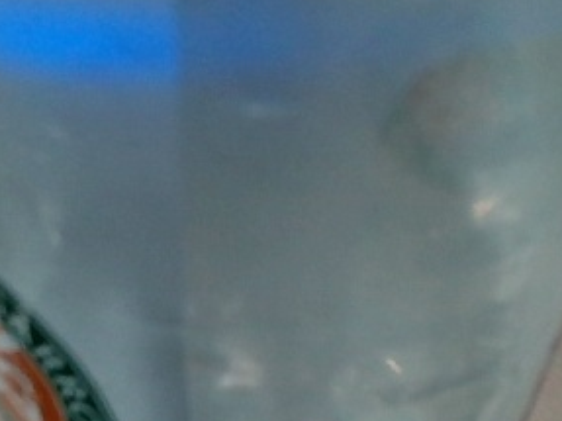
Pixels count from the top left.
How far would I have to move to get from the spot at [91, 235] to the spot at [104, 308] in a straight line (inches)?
Roughly 0.3 inches.
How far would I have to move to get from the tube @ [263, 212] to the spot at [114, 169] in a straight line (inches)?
Roughly 0.5 inches.
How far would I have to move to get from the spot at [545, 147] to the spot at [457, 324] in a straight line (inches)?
Roughly 0.9 inches.
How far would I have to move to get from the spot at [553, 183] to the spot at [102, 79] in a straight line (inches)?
Roughly 2.3 inches.
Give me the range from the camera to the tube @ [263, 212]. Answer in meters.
The tube @ [263, 212] sits about 0.070 meters away.
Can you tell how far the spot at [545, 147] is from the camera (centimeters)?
9.0 centimeters from the camera.
